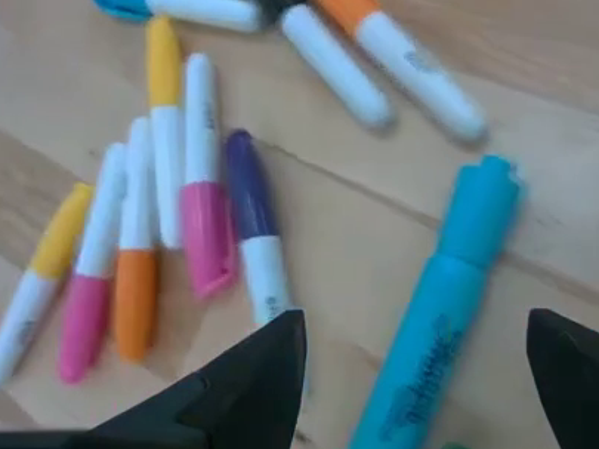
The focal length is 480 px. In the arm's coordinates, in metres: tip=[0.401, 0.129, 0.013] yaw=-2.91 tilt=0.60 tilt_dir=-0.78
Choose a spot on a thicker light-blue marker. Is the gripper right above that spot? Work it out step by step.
Thicker light-blue marker: at (438, 357)
Where the gripper would land: (428, 322)
Gap right in the picture: about 0.002 m
Gap up in the picture: about -0.009 m
Picture right, in the arm's axes = (cos(yaw), sin(yaw)) = (cos(-2.91), sin(-2.91)) = (-0.973, -0.230)
Picture up, in the arm's axes = (-sin(yaw), cos(yaw)) = (0.230, -0.973)
Move = gap right * picture right + gap up * picture up = 0.002 * (-0.973, -0.230) + (-0.009) * (0.230, -0.973) = (-0.004, 0.008) m
Target = tip + move = (0.401, 0.129) + (-0.004, 0.008) = (0.397, 0.137) m
Distance to move = sqrt((-0.004)^2 + 0.008^2) = 0.009 m
Lined up (within 0.02 m)? 0.009 < 0.02, so yes
